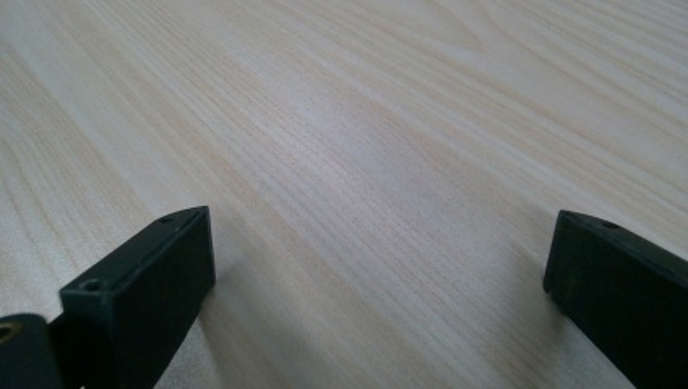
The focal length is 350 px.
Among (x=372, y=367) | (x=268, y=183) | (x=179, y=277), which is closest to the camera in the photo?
(x=179, y=277)

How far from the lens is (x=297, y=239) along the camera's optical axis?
4.03 inches

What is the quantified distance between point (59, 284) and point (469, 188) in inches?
4.79

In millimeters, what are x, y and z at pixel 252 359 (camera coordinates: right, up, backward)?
(-23, -41, -88)

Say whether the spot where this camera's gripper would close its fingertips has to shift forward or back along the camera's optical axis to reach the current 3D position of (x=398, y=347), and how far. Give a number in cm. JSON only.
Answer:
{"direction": "back", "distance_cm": 2.3}

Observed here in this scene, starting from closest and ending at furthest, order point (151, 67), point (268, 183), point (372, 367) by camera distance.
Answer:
point (372, 367) → point (268, 183) → point (151, 67)

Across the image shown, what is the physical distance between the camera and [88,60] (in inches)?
5.33

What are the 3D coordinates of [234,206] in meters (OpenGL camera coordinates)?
(-0.033, -0.003, -0.107)

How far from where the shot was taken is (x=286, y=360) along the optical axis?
8.8 centimetres

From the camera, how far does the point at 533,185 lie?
0.362 ft

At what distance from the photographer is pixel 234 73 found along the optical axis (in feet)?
0.432

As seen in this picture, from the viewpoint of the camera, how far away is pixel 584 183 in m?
0.110

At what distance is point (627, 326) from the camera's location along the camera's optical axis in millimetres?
66

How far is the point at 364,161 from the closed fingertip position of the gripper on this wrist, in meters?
0.020

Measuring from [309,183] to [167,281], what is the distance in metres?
0.056

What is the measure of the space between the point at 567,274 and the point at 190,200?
0.103 meters

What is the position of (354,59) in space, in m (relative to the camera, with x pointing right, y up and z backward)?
(0.005, 0.052, -0.135)

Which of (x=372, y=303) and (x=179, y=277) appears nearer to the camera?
(x=179, y=277)

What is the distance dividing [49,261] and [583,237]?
5.42 inches

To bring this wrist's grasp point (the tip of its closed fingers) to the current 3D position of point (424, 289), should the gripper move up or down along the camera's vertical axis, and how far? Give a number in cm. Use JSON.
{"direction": "down", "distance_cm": 1.7}

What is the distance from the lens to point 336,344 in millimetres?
90

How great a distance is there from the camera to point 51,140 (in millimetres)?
119

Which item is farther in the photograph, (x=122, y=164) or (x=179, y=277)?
(x=122, y=164)

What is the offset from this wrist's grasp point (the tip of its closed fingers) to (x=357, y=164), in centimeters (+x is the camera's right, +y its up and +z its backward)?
(-0.4, 1.8, -0.2)

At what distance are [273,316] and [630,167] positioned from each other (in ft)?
0.395

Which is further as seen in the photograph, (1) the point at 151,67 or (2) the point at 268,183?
(1) the point at 151,67

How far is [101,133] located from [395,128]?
101 millimetres
